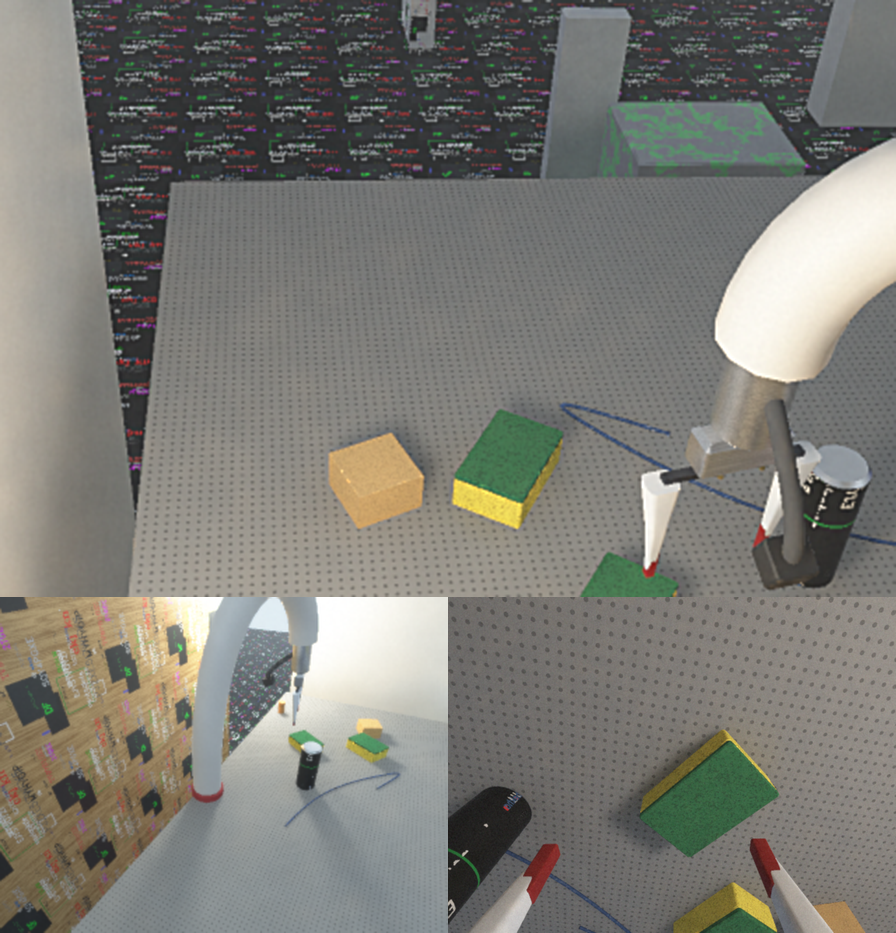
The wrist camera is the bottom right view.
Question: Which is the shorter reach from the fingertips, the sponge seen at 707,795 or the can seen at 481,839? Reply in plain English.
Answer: the sponge

